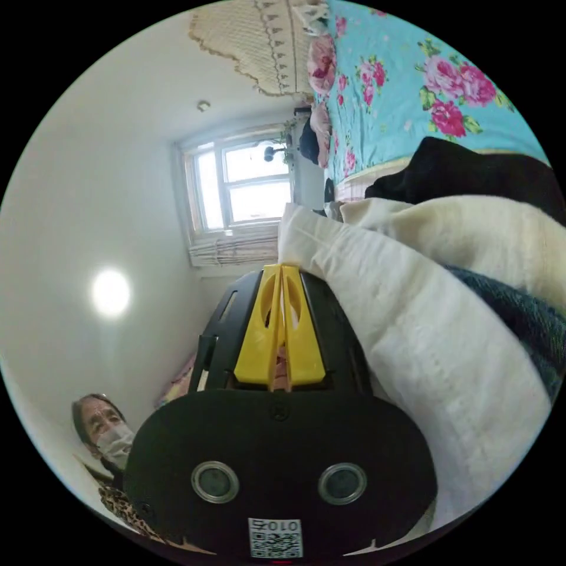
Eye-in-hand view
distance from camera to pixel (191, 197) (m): 2.7
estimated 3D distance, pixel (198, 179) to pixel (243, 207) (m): 1.1
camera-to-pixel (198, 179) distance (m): 2.6
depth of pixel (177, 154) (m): 2.2
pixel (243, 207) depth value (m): 2.9
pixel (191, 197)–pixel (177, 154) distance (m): 1.0
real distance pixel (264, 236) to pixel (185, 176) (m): 2.0
